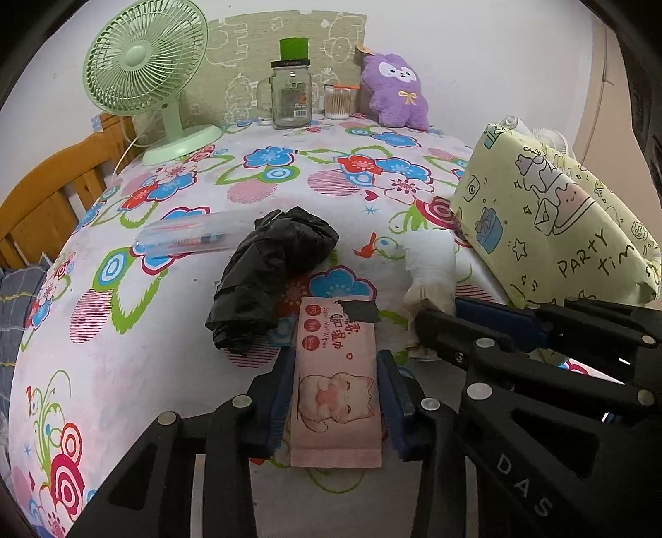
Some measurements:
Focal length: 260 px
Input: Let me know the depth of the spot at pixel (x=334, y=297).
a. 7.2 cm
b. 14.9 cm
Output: b. 14.9 cm
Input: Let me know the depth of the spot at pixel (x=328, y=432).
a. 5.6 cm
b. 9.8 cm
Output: b. 9.8 cm
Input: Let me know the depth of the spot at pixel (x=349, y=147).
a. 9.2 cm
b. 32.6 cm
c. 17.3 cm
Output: b. 32.6 cm
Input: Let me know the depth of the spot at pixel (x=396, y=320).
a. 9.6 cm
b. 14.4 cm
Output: b. 14.4 cm
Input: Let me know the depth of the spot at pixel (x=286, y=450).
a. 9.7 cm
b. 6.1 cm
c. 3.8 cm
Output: a. 9.7 cm
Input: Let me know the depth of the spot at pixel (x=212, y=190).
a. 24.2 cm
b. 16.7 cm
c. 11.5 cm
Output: a. 24.2 cm
